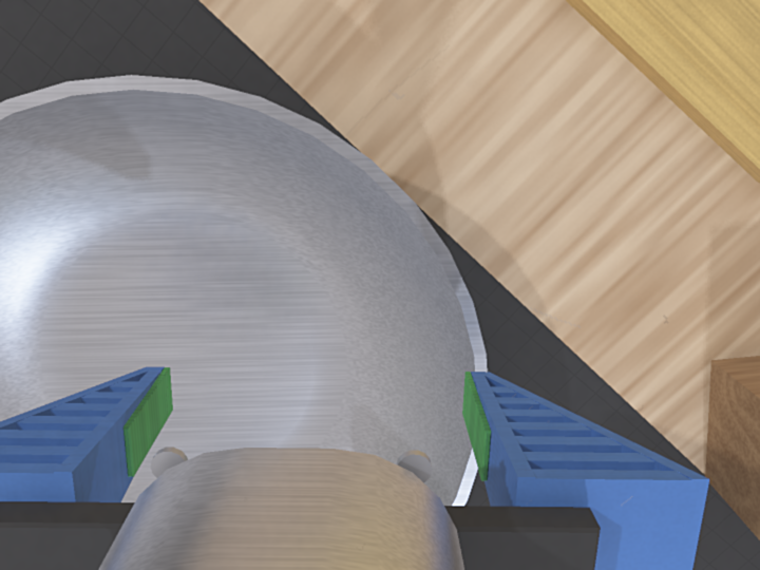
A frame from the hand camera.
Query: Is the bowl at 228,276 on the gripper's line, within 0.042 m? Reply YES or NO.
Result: YES
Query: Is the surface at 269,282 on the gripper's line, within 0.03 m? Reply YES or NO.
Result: YES
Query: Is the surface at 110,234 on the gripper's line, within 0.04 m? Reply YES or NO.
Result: NO
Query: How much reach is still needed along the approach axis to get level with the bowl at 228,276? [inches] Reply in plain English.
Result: Counting only the direction the gripper points, the bowl at 228,276 is ahead of the jaw tips by 1.9 in.
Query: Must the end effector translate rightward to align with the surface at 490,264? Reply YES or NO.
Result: YES
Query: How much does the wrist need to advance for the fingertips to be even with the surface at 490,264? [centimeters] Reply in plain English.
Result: Moving straight along its axis, the tool tip reaches the level of the surface at 490,264 after 5.3 cm.
